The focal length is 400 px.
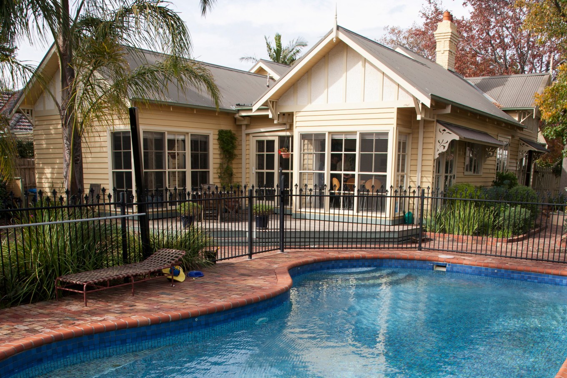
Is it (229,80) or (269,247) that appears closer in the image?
(269,247)

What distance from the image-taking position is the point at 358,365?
452 centimetres

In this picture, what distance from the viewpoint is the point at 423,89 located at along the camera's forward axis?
31.9 ft

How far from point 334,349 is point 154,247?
11.3ft

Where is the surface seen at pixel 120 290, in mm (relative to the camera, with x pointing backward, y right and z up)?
(-5879, -2392, -1482)

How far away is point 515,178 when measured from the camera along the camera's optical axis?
51.4 feet

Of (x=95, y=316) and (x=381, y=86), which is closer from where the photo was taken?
(x=95, y=316)

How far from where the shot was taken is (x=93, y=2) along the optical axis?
7.62m

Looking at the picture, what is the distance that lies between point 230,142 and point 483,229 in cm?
795

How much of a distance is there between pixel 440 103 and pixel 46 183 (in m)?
12.5

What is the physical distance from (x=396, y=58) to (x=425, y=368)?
983 centimetres

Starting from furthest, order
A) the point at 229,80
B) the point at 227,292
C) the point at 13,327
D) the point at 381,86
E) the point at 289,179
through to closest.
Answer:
the point at 229,80 > the point at 289,179 > the point at 381,86 > the point at 227,292 > the point at 13,327

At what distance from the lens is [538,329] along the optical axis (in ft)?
18.5

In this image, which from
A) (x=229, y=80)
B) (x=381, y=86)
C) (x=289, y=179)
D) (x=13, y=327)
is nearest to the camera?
(x=13, y=327)

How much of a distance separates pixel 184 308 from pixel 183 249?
6.30 feet

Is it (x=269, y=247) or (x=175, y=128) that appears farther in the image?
(x=175, y=128)

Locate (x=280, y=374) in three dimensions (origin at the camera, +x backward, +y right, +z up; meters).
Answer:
(-4.34, -0.03, -2.00)

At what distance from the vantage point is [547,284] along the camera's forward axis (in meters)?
7.46

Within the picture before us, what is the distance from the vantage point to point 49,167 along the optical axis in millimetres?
13086

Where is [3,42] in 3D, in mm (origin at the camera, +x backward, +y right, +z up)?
(-6711, -4683, 2444)

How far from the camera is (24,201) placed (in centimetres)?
673

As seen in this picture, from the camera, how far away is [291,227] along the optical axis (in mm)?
10438

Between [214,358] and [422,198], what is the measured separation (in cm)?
561
